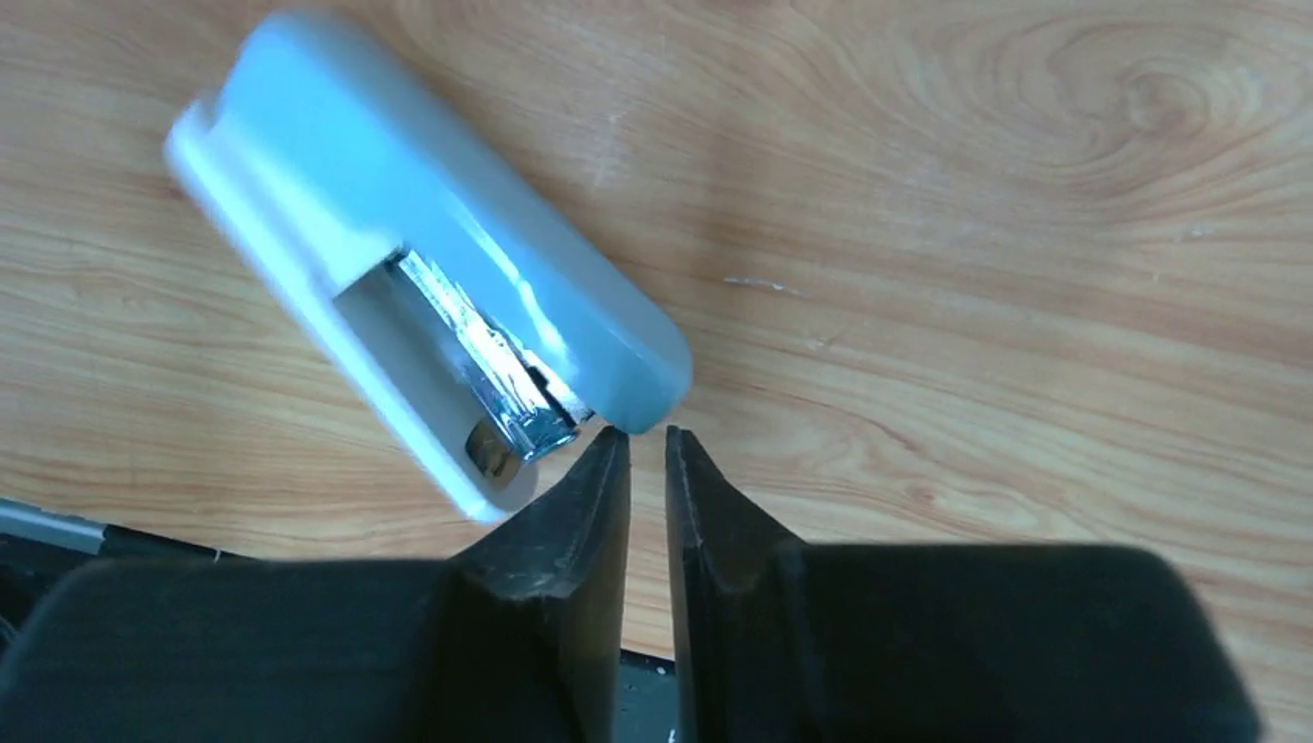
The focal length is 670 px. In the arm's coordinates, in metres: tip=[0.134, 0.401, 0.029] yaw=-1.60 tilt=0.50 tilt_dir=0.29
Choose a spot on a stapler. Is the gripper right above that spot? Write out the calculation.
Stapler: pixel (485, 325)
Going straight down, the gripper lands at: (636, 416)
Offset right in the picture ≈ -0.027 m
Offset up in the picture ≈ 0.029 m
Picture right, in the arm's axes = (cos(yaw), sin(yaw)) = (cos(-1.60), sin(-1.60)) = (-0.029, -1.000)
Picture up, in the arm's axes = (-sin(yaw), cos(yaw)) = (1.000, -0.029)
Move = offset right · picture right + offset up · picture up = -0.027 · (-0.029, -1.000) + 0.029 · (1.000, -0.029) = (0.030, 0.026) m
Target = tip + move = (0.134, 0.401) + (0.030, 0.026) = (0.164, 0.427) m
Distance to move = √(0.030² + 0.026²) = 0.040 m
Lined up (within 0.02 m)? 0.040 ≥ 0.02, so no
